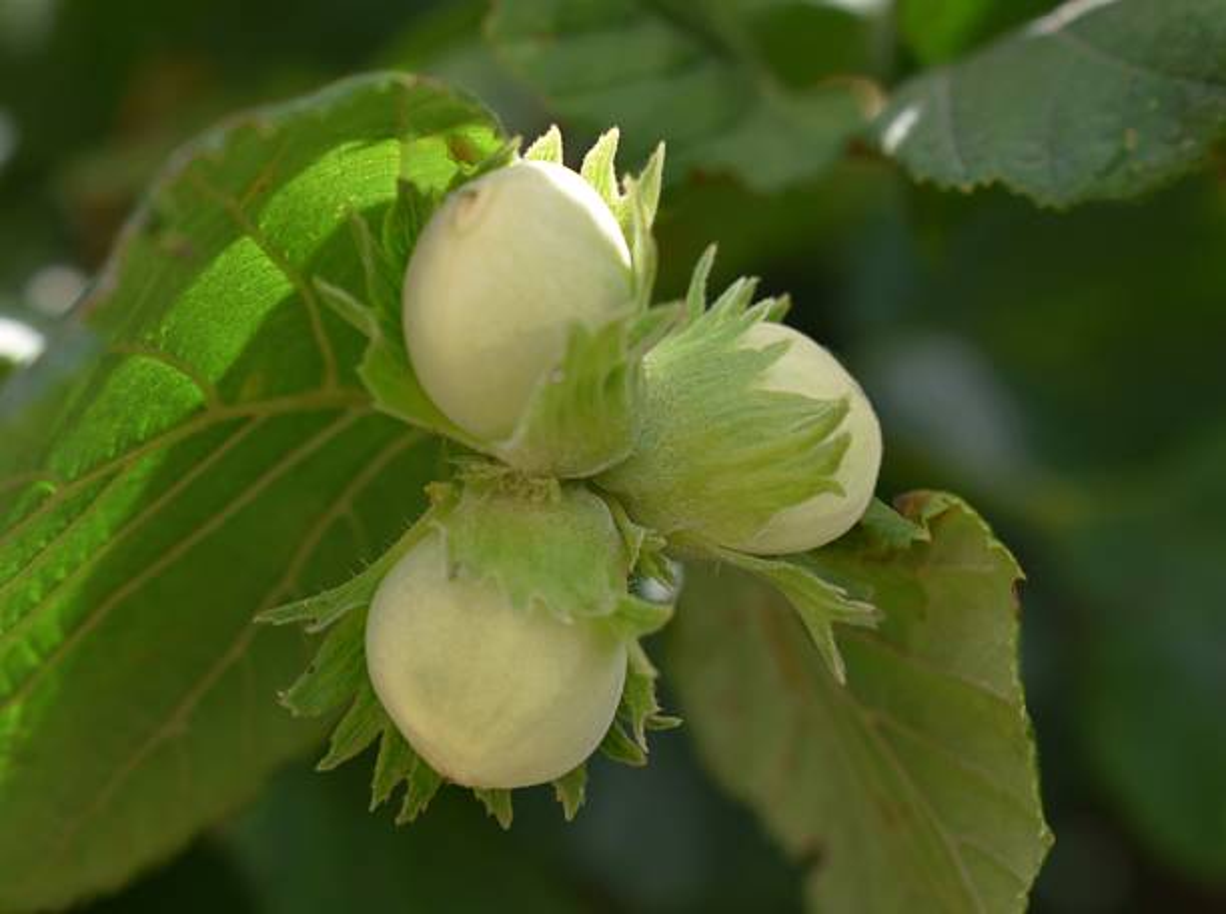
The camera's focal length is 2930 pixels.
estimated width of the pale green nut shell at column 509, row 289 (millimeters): 18
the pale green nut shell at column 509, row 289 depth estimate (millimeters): 193
